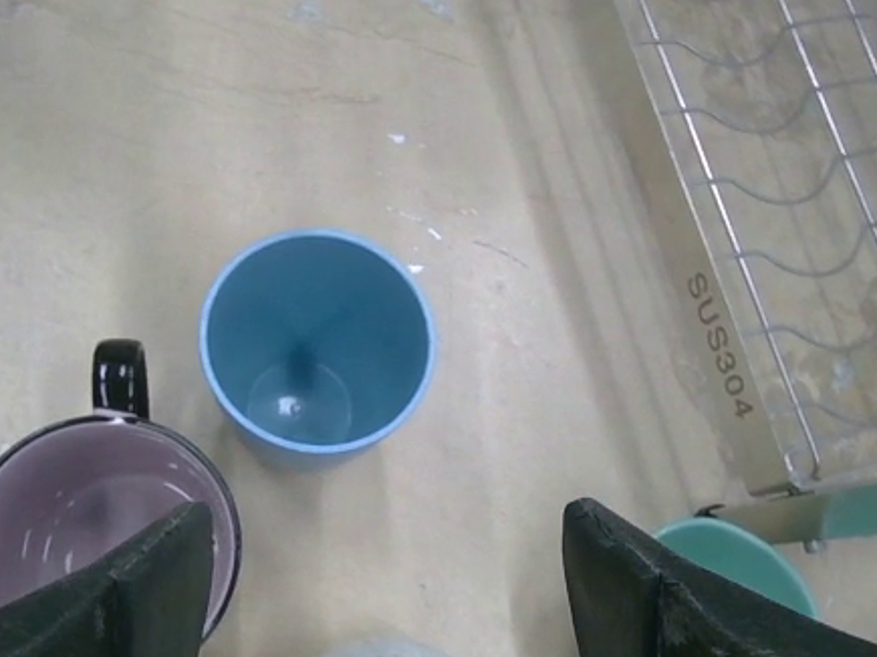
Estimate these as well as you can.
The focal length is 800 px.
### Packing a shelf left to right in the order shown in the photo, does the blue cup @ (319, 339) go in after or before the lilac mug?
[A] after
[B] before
A

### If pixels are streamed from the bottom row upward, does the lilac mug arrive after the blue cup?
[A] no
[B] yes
A

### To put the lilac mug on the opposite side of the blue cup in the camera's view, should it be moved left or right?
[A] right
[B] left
A

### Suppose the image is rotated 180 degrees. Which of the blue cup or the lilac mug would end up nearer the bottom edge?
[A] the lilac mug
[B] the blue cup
B

